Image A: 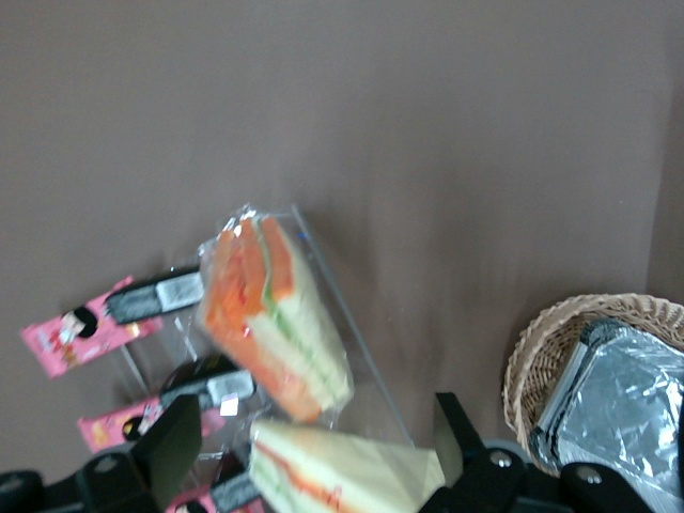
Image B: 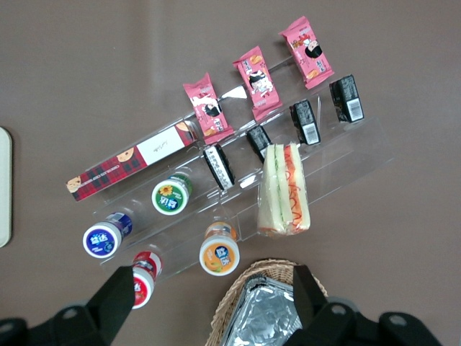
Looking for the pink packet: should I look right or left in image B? right
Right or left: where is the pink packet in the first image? left
